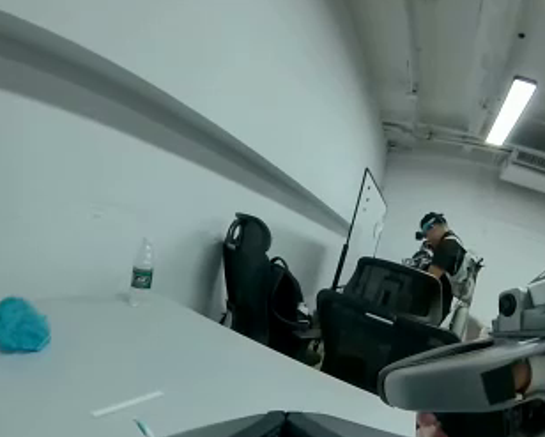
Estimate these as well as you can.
Check if the spot at (416, 108) is closer to camera than the spot at (168, 268).
No
The spot at (243, 128) or the spot at (262, 214): which one is farther away from the camera? Reply in plain English.
Of the two, the spot at (243, 128) and the spot at (262, 214), the farther is the spot at (262, 214).
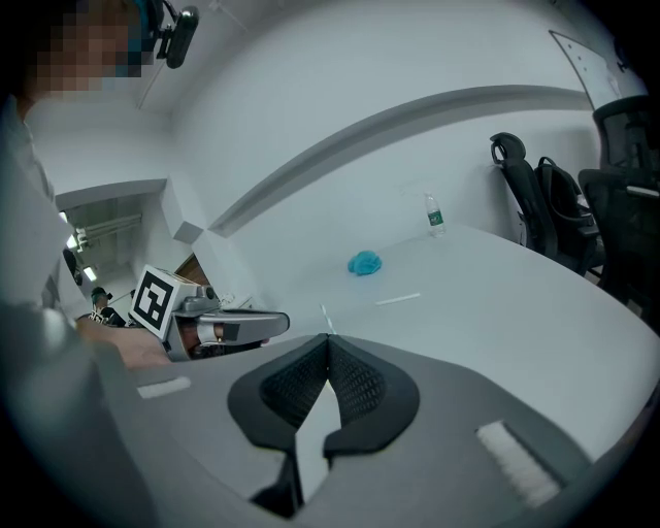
Check if the spot at (441, 236) is closer to camera than the spot at (278, 284).
Yes
The spot at (276, 260) or the spot at (463, 345): which one is farther away from the camera? Reply in plain English.
Of the two, the spot at (276, 260) and the spot at (463, 345), the farther is the spot at (276, 260).
